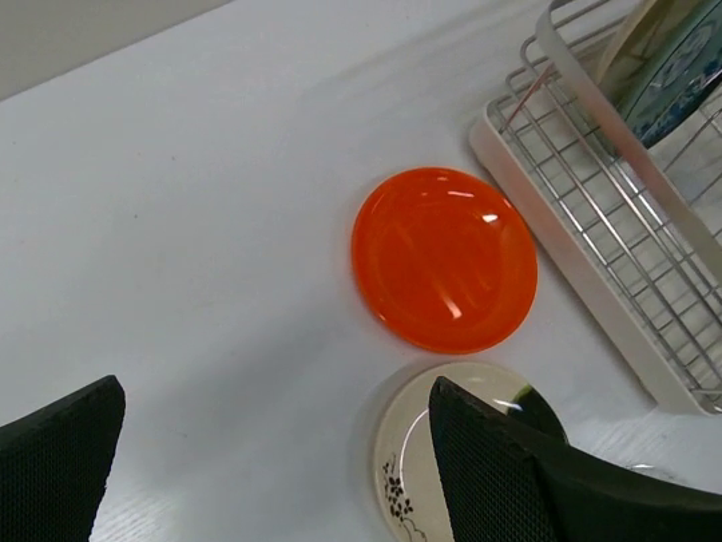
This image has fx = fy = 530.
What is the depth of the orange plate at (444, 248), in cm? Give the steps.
Real span: about 15.1 cm
Edge pixels: (375, 191), (514, 330)
Span in pixels = sqrt((514 - 375)^2 + (330 - 191)^2) = 197 px
Distance from the camera = focal length * real span / span in pixels = 530 * 15.1 / 197 = 40.6 cm
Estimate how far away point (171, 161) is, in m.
0.400
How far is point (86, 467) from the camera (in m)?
0.121
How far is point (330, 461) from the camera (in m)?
0.366
